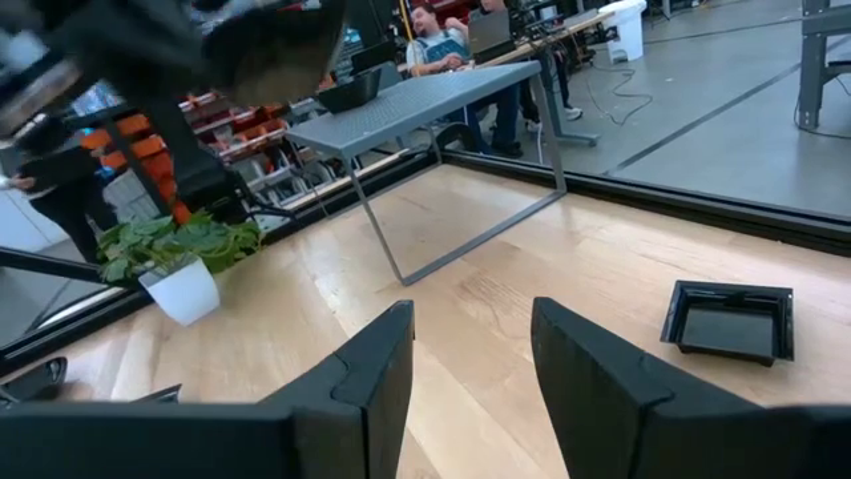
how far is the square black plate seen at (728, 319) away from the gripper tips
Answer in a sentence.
That's about 24.0 cm.

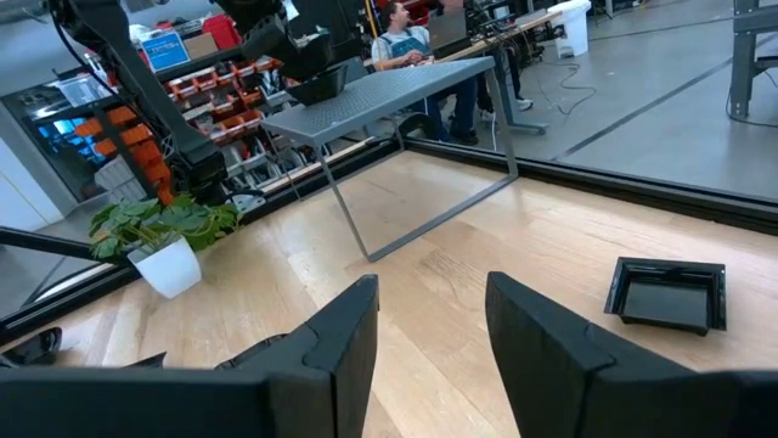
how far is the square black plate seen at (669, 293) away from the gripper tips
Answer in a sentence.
That's about 24.0 cm.

